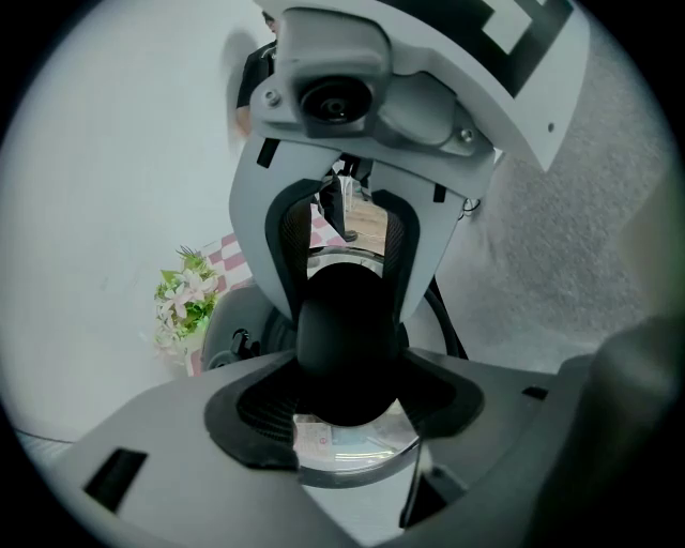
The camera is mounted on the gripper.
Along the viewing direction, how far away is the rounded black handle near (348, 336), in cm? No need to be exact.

8 cm

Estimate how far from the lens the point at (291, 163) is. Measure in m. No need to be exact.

0.07 m

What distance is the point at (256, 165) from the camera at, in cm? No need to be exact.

7 cm

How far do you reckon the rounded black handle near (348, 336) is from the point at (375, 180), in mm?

81 mm

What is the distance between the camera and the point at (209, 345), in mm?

98 mm

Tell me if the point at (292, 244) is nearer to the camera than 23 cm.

yes

